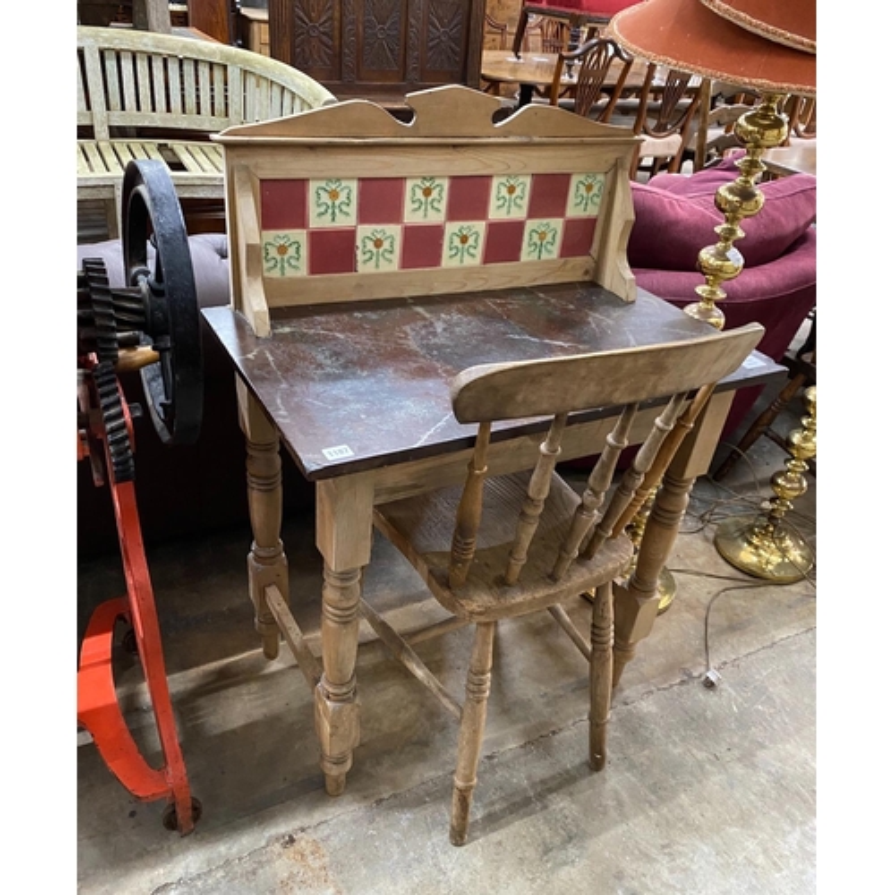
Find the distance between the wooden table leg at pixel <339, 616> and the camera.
2.07 metres
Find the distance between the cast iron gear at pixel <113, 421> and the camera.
1.86 metres
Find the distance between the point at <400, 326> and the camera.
2.19 metres
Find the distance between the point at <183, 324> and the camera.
1.86 metres
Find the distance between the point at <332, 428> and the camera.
1.87 metres
